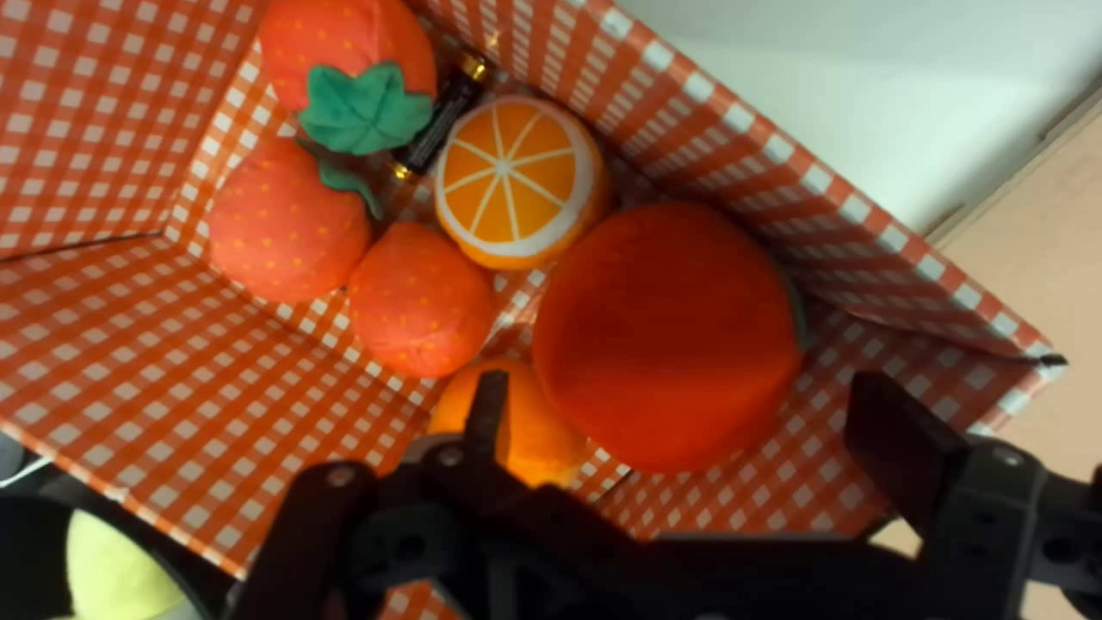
Query: Judging by the image, how wide do you think the orange at (522, 175) is? Tell me briefly.
Result: The orange at (522, 175) measures 5.4 centimetres across.
Query: Compute the depth of the orange at (522, 175) in camera coordinates. Tell me briefly.
Result: The orange at (522, 175) has a depth from the camera of 19.0 centimetres.
